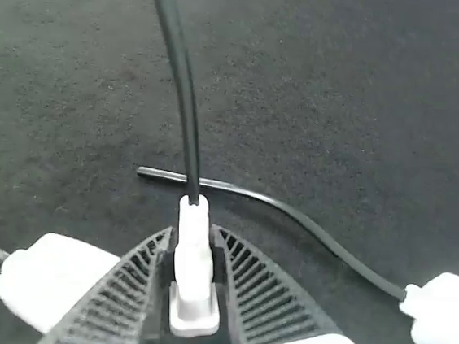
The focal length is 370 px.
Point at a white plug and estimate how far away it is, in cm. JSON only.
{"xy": [194, 309], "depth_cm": 11.9}
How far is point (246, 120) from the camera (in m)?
0.20
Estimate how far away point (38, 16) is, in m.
0.24
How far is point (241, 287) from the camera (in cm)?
10.1
